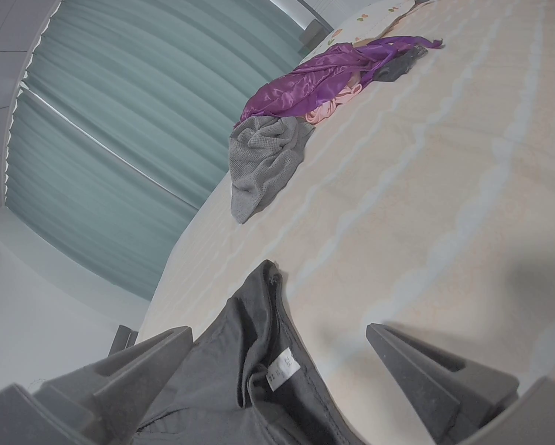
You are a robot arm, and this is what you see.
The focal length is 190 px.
> what depth is the spot at column 295, row 371 at
(Unit: metres) Roughly is fine.
0.11 metres
> Of the spot at column 153, row 320 and the spot at column 328, row 268, which one is farther from the camera?
the spot at column 153, row 320
> Compute the depth of the spot at column 155, row 91 in camera coordinates. (Unit: metres) Roughly is fine.
1.13 metres
> Is distance camera to the spot at column 146, row 307 smaller than 4 metres?
yes
> Give me the depth of the spot at column 333, row 137. (Unit: metres) Roughly is fine.
0.28 metres
